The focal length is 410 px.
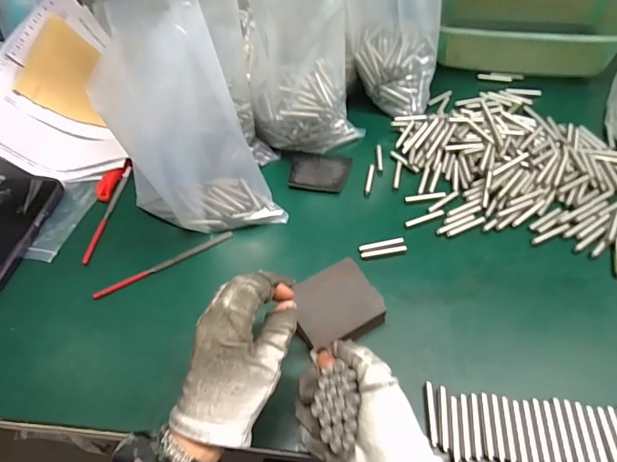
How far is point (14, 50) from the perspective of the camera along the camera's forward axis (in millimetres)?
583

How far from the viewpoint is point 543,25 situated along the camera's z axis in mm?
742

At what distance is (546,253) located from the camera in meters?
0.433

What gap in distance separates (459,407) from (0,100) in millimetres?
647

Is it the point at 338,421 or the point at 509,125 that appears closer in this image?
the point at 338,421

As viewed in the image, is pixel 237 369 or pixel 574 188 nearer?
pixel 237 369

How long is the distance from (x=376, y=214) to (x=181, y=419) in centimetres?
30.5

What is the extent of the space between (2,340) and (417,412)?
15.78 inches

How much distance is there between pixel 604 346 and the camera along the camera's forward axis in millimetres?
364

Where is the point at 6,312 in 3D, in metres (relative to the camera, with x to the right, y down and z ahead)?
(-0.313, 0.085, 0.430)

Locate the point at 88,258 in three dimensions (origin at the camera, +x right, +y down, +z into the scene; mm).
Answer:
(-251, 32, 474)

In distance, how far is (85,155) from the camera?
616mm

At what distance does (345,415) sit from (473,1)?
30.80 inches

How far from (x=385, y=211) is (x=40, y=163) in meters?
0.461

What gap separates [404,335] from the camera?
38.4cm

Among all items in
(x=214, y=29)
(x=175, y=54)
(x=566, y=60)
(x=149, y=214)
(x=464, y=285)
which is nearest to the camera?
(x=175, y=54)

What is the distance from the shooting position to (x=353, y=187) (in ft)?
1.698

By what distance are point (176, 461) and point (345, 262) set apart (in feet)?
0.738

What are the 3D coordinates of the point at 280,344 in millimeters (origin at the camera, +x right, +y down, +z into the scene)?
(-19, 79, 286)

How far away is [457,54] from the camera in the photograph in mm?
657

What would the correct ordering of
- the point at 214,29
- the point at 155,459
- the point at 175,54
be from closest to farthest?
the point at 155,459, the point at 175,54, the point at 214,29

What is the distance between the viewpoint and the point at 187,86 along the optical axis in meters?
0.386

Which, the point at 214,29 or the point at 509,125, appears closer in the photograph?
the point at 214,29
